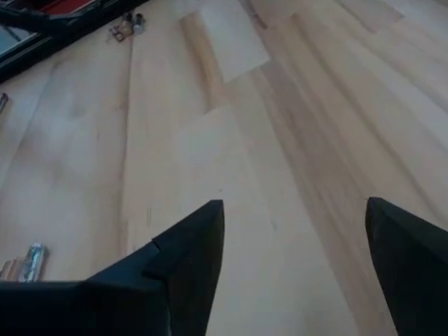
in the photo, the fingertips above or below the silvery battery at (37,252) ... Above
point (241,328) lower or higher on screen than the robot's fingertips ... Lower
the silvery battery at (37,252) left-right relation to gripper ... Left
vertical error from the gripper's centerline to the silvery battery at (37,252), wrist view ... Down: 3.0 inches
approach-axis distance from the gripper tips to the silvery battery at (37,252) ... 3.1 inches
